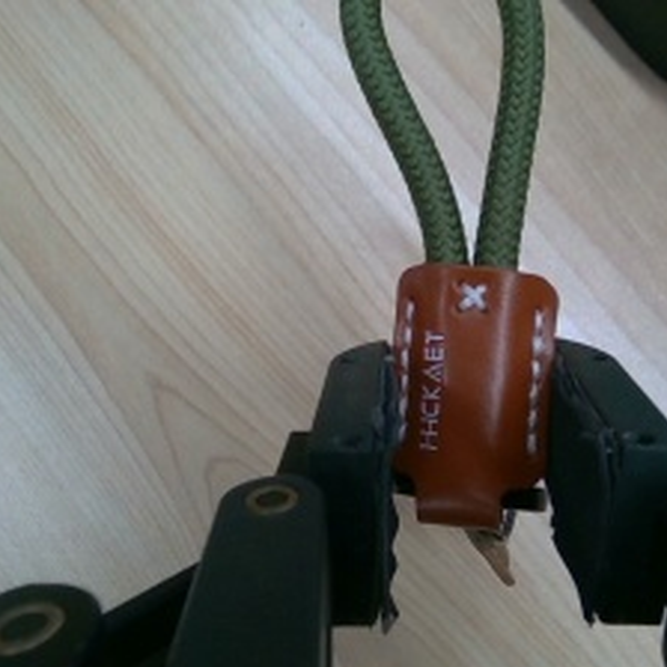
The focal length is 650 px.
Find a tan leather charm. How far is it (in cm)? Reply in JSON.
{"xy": [471, 343], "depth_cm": 9.2}
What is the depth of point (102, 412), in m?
0.193
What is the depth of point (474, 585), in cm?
19.1
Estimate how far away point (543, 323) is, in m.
0.094
